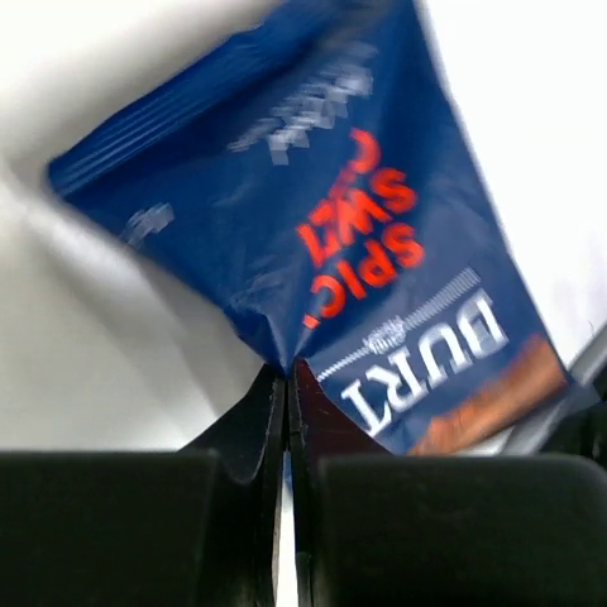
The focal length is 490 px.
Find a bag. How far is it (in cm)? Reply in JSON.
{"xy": [296, 176], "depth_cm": 13.3}
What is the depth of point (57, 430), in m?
0.134
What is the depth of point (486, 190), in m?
0.165
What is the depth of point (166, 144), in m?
0.125
